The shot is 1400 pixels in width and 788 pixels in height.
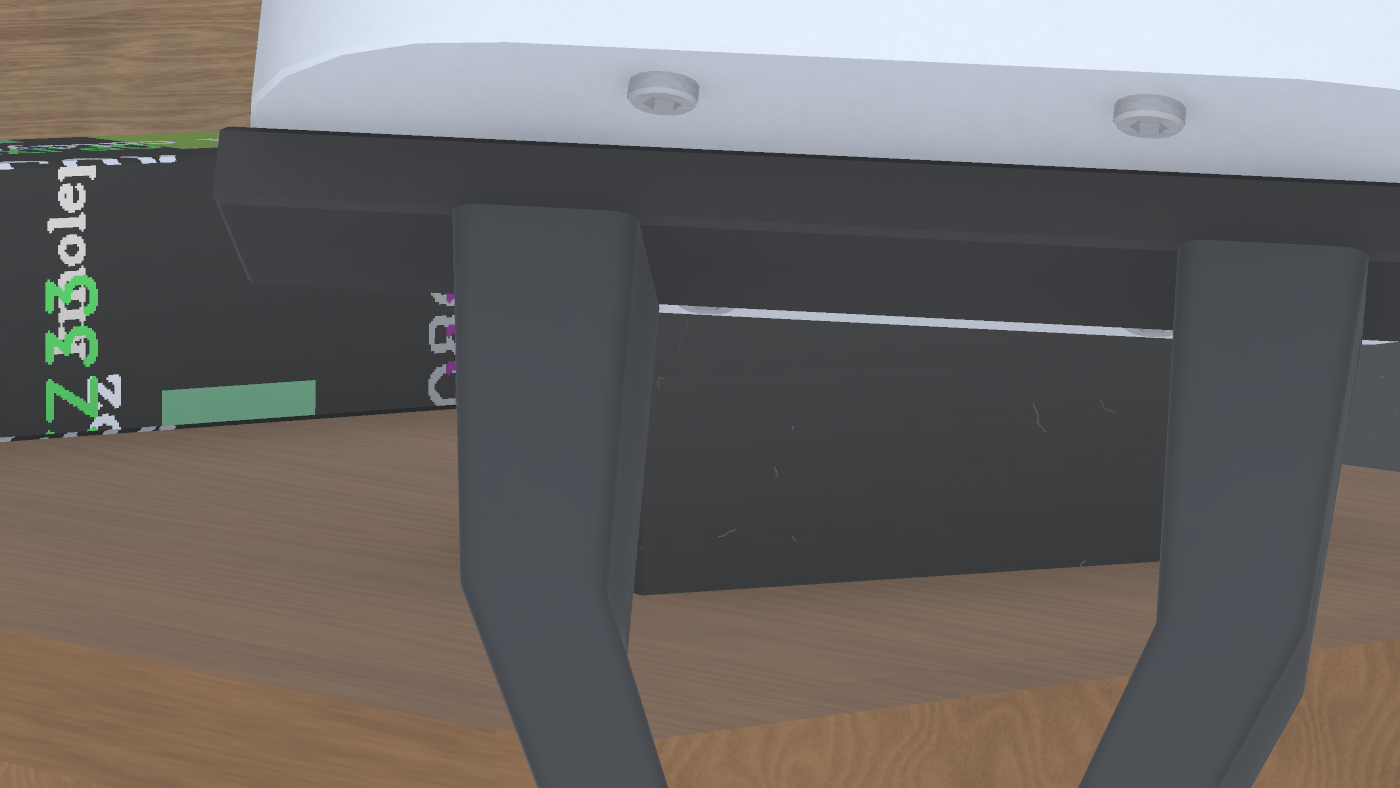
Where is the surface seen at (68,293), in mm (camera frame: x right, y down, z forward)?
(-96, -15, 948)

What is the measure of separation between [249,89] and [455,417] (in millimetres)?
3363

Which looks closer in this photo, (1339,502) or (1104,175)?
(1104,175)

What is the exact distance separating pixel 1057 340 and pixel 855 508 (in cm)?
3.6

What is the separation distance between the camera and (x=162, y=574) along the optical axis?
80.6 cm

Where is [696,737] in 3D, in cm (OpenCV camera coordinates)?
(0.0, 3.8, 68.4)

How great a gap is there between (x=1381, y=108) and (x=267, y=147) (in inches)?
3.18

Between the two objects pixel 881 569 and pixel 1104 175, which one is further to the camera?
pixel 881 569

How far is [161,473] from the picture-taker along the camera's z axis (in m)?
0.909

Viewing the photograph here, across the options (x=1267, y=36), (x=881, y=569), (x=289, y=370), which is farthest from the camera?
(x=289, y=370)

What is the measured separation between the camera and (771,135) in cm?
44.6

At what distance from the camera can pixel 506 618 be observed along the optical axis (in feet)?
1.439

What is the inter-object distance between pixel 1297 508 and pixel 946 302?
3.6 centimetres

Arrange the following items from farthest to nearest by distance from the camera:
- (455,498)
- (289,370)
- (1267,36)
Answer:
1. (289,370)
2. (455,498)
3. (1267,36)

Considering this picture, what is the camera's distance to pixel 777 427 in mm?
798

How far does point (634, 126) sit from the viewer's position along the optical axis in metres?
0.447

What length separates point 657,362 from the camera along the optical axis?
78.9 cm

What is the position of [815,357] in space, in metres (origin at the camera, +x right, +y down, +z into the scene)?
(0.015, -0.005, 0.799)

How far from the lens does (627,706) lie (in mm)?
436

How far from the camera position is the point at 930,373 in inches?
31.79

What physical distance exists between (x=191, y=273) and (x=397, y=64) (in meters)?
0.525
